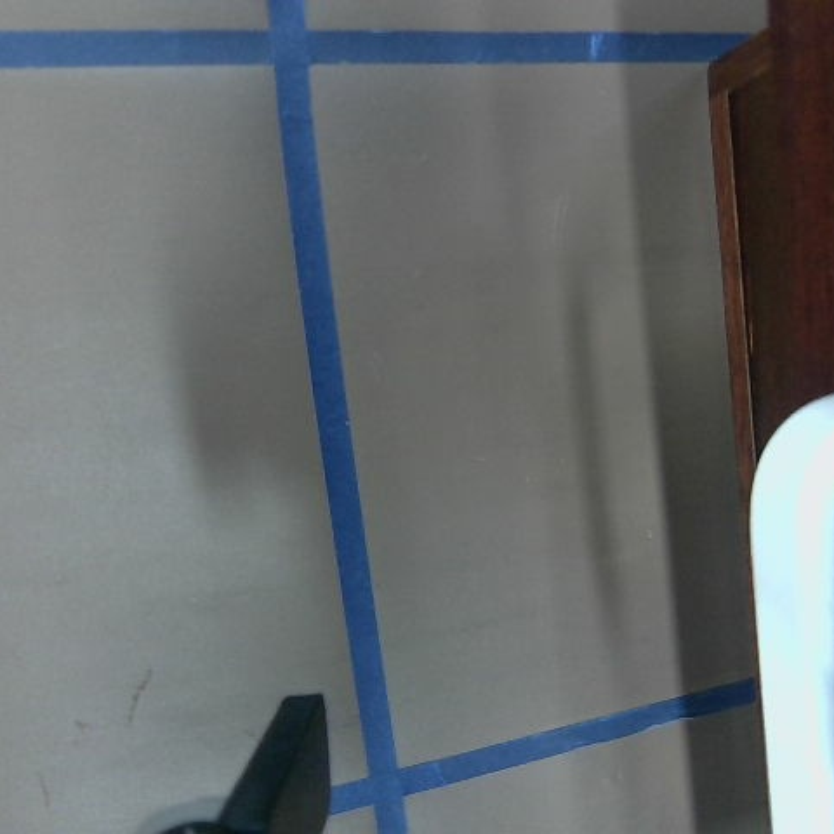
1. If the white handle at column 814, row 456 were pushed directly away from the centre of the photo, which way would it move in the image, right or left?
right
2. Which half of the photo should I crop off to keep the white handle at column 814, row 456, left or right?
left
